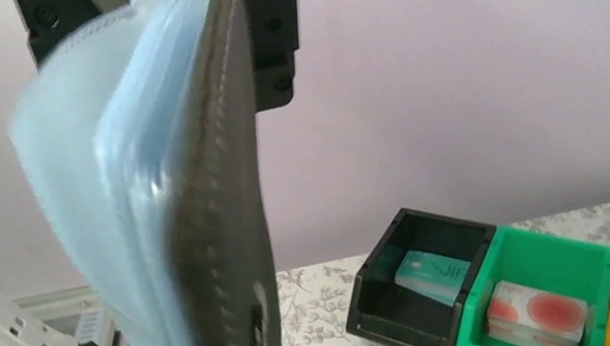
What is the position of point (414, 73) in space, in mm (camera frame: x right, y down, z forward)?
(137, -126, 666)

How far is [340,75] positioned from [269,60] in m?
0.45

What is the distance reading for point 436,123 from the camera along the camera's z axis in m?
0.70

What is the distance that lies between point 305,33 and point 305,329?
36.0 cm

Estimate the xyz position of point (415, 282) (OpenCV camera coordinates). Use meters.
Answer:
(0.139, 0.140, 0.657)

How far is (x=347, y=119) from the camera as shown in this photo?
68.1 cm

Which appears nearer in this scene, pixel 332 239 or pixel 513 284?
pixel 513 284

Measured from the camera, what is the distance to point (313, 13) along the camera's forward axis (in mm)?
610

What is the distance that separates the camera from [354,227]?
76.5 centimetres

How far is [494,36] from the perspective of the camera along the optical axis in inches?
26.02

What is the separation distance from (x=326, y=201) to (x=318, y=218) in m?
0.03

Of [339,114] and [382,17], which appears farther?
[339,114]

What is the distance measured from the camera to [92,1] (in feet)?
0.55

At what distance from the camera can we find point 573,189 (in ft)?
2.60

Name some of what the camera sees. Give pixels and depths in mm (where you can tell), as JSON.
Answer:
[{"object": "black bin", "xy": [378, 302], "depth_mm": 632}, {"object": "teal credit card", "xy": [433, 276], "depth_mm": 654}, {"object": "card holder", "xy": [217, 213]}]

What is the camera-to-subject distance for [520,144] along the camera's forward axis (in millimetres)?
741

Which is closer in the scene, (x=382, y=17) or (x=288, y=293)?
(x=382, y=17)

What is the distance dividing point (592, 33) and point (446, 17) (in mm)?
198
